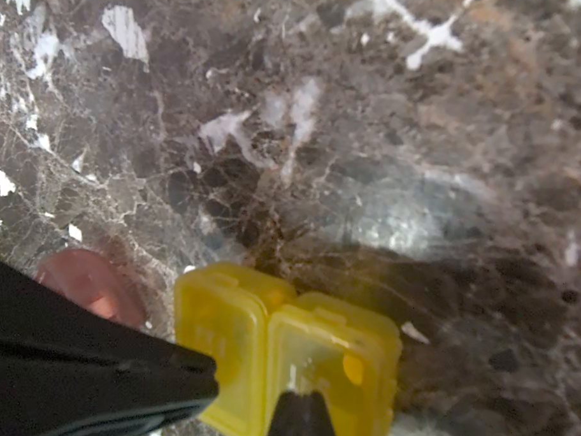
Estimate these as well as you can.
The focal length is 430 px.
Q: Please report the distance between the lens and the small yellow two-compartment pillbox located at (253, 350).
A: 10.8 cm
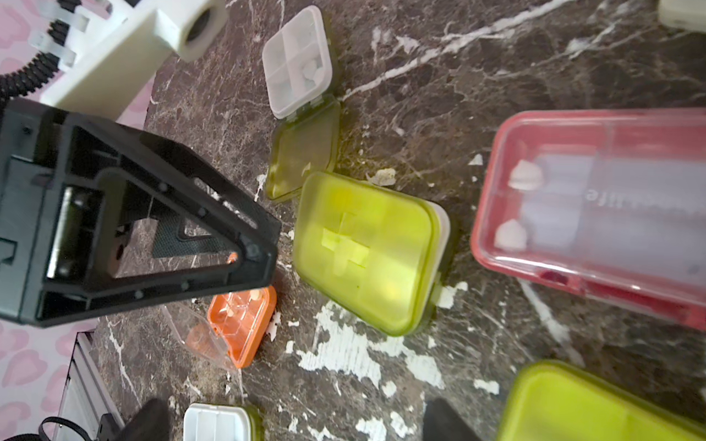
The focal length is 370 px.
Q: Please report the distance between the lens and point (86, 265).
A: 11.1 cm
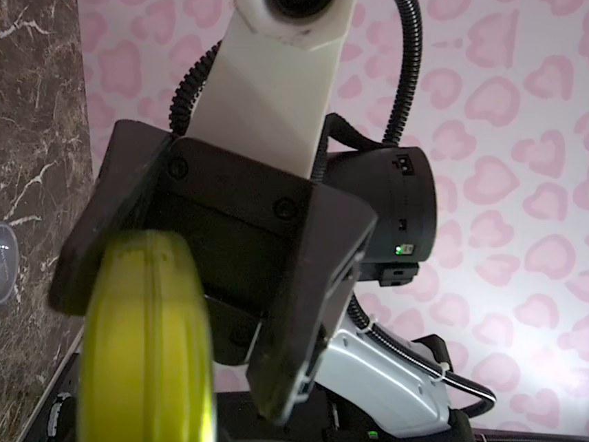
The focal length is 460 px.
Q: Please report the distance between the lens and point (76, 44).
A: 61.9 cm
